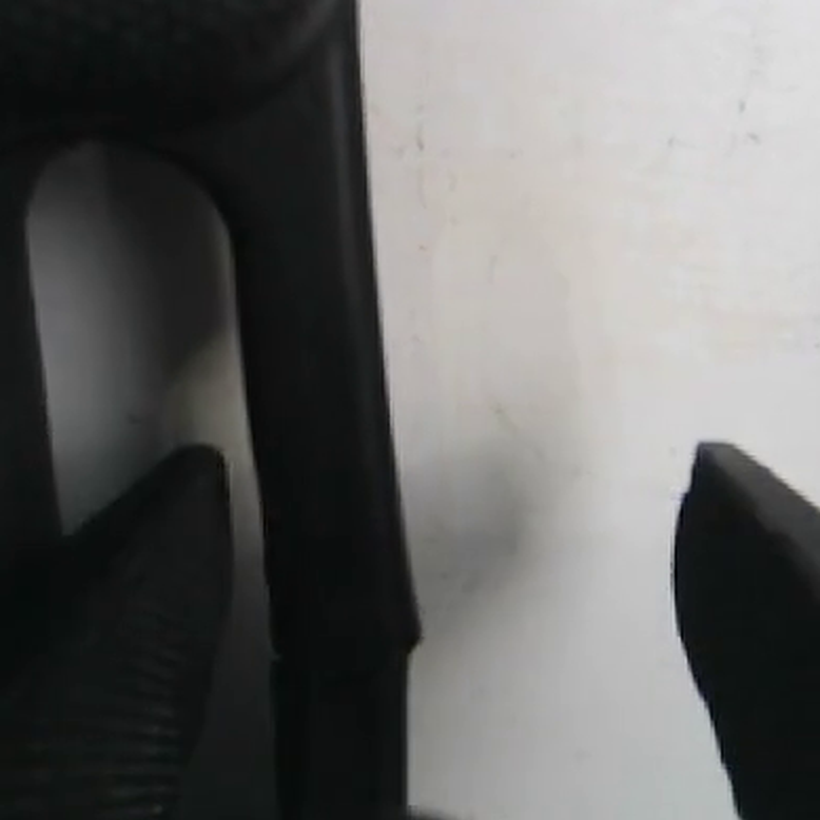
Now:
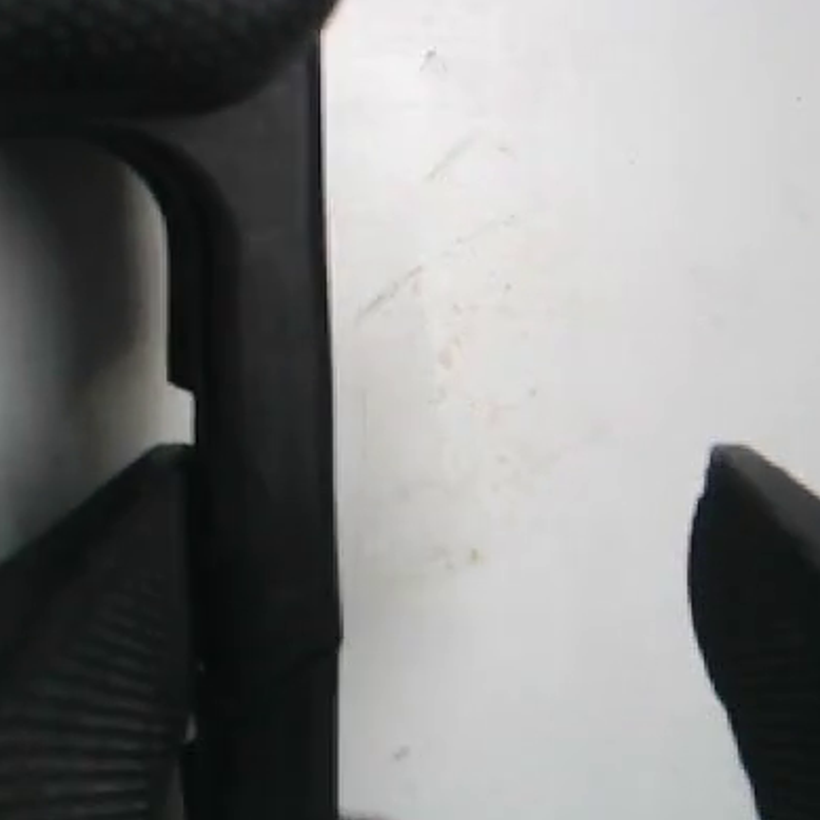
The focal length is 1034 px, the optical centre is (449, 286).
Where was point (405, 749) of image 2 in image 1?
out of view
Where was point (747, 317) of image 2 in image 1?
out of view
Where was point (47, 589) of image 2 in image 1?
on the gripper
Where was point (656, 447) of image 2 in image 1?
out of view
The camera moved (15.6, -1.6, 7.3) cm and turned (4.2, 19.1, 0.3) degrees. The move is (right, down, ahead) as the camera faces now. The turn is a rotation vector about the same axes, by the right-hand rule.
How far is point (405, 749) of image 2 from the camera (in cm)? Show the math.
Same point in image 1: out of view, so can't triangulate
Depth ≈ 16.0 cm
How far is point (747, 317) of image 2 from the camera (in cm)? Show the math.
Same point in image 1: out of view, so can't triangulate
Depth ≈ 18.0 cm
